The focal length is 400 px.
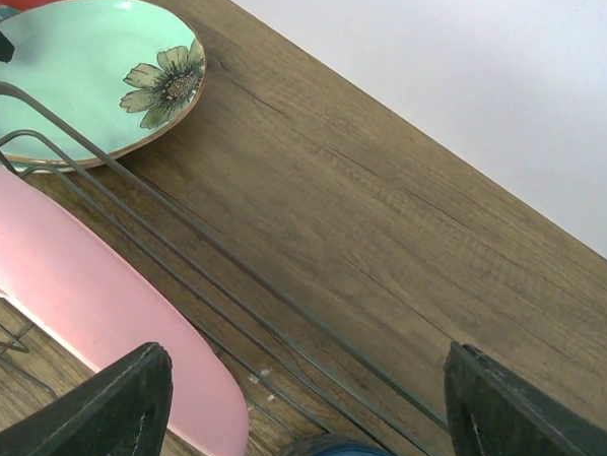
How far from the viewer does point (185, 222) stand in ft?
1.06

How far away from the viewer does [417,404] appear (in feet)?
0.95

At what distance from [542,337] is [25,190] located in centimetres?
37.3

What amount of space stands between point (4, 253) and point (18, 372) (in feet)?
0.68

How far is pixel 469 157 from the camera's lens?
1.306 feet

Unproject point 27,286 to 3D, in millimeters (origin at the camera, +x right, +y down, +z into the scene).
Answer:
(-71, 15, 100)

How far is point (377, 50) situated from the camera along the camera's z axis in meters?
0.38

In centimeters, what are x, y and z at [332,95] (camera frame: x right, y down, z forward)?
(3.0, -13.8, 41.1)

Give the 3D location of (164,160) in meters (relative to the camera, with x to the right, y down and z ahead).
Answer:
(-0.121, -0.059, 0.345)

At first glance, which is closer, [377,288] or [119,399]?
[119,399]

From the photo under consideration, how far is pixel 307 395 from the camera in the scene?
0.28 m

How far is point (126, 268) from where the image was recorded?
0.13 metres

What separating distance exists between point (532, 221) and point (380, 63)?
21.5 centimetres

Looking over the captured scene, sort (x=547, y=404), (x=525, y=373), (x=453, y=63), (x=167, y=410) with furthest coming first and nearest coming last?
1. (x=453, y=63)
2. (x=525, y=373)
3. (x=167, y=410)
4. (x=547, y=404)

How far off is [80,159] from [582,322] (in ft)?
1.44

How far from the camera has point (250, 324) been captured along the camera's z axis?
0.30 metres

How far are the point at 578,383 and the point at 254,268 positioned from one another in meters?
0.28

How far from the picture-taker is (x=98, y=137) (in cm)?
31.5

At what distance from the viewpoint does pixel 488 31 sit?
0.31 metres

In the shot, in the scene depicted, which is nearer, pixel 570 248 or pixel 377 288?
pixel 377 288

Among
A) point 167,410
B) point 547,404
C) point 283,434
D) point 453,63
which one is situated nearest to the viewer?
point 547,404

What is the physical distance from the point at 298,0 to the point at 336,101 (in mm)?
106

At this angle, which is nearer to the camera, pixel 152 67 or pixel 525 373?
pixel 525 373
